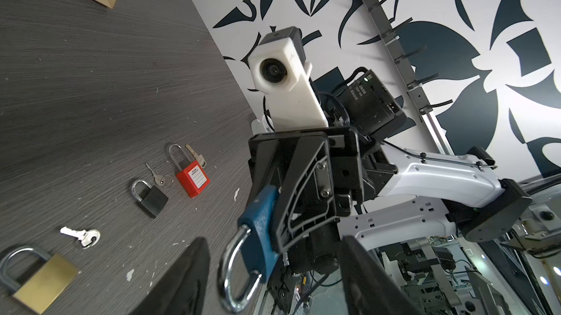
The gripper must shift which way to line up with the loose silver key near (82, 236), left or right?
Left
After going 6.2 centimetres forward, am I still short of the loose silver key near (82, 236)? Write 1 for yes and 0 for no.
1
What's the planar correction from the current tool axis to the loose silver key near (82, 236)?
Left 19.4 centimetres, down 10.9 centimetres
